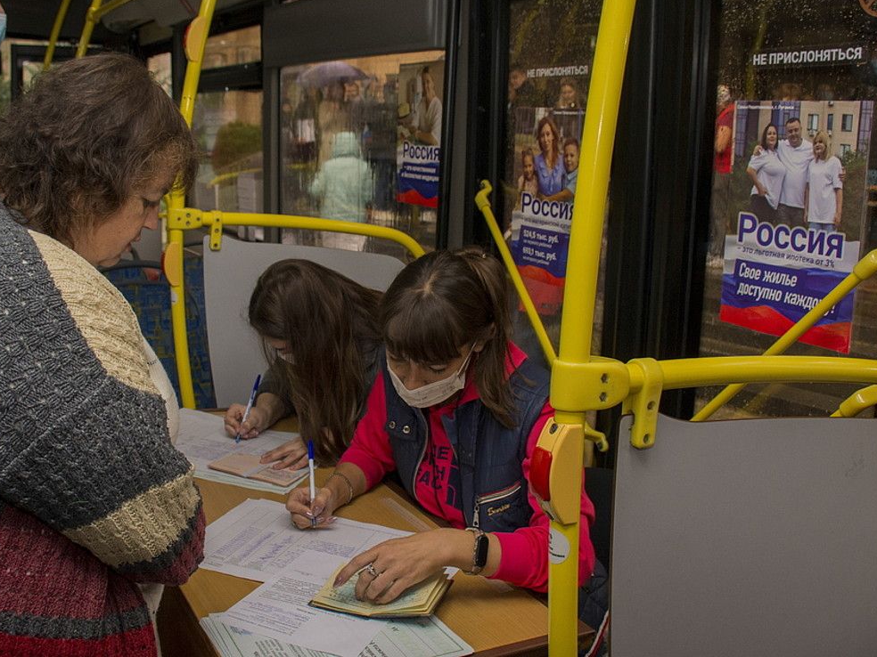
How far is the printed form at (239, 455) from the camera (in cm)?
241.2
